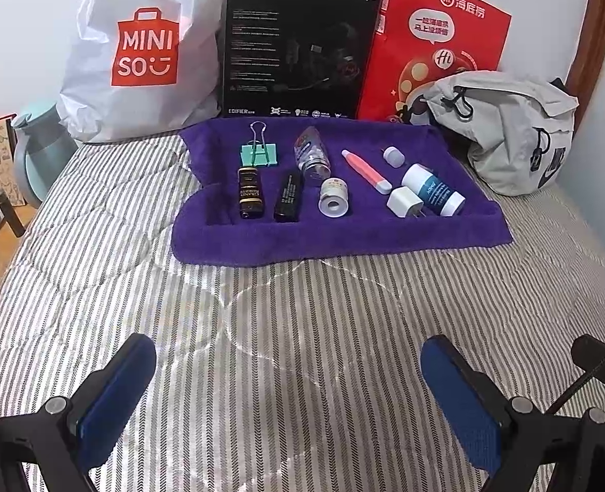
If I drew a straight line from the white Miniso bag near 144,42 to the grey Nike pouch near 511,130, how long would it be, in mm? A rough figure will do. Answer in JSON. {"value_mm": 493}
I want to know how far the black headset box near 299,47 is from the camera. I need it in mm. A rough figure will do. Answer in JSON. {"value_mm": 382}
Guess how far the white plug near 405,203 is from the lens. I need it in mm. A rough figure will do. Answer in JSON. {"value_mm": 324}
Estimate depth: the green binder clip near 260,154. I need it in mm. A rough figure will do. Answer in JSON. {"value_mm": 367}
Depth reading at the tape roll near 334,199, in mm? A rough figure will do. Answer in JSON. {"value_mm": 312}
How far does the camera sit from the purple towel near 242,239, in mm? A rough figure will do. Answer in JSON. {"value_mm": 257}
